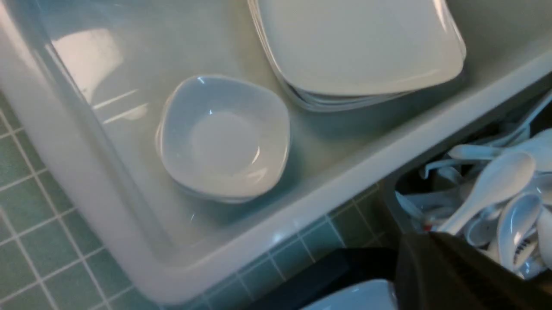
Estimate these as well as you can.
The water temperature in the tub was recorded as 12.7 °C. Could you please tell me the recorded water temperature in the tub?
The recorded water temperature in the tub is 12.7 °C.
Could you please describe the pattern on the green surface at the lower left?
It has a grid of pale lines that divides it into square tiles.
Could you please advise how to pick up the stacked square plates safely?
Grip the edges firmly, keeping them level.
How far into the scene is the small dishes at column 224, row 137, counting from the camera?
Depth: 42 cm.
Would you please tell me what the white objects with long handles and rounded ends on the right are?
They are spoons.
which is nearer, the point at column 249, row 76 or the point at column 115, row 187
The point at column 115, row 187 is nearer.
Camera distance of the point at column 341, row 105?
About 44 cm.
